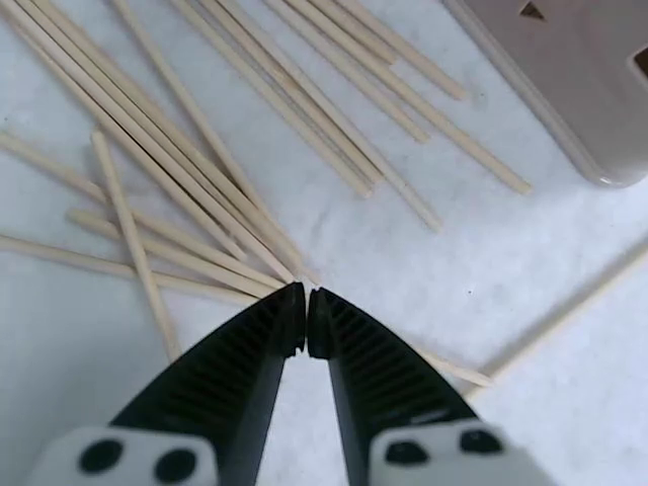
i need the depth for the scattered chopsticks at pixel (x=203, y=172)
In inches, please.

The scattered chopsticks at pixel (x=203, y=172) appears at a camera distance of 8.2 in.

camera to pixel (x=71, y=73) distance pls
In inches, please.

Measured from the camera, pixel (x=71, y=73) is 8.2 in away.

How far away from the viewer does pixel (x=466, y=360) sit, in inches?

The distance from the camera to pixel (x=466, y=360) is 8.1 in.

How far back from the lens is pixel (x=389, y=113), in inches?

Pixel (x=389, y=113) lies at roughly 8.4 in from the camera.

